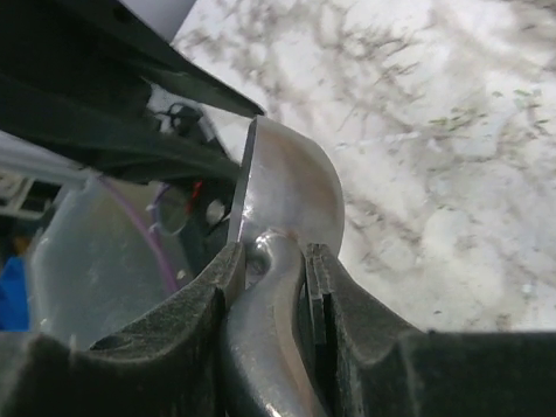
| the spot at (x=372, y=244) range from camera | 0.393 m. |
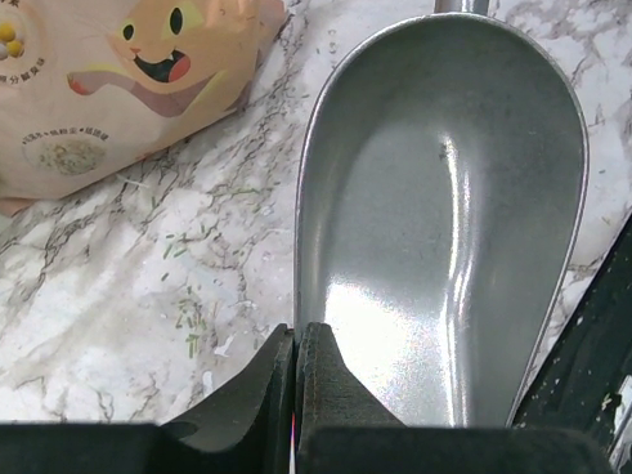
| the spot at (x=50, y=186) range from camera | 0.319 m. |
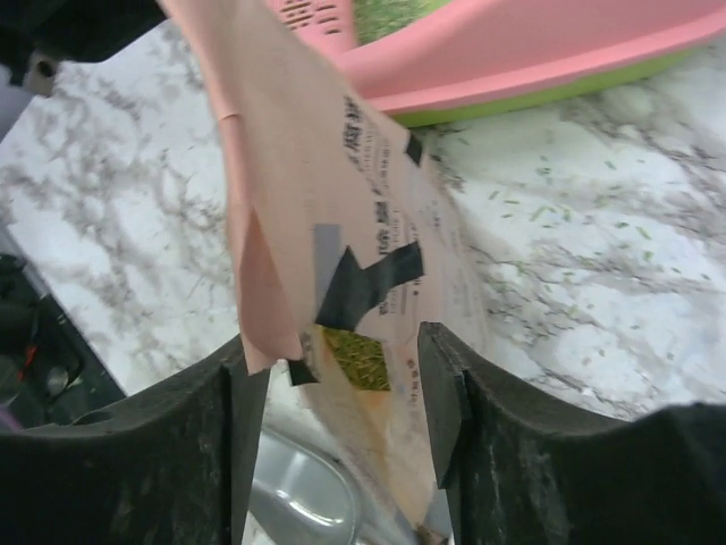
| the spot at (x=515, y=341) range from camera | 0.356 m. |
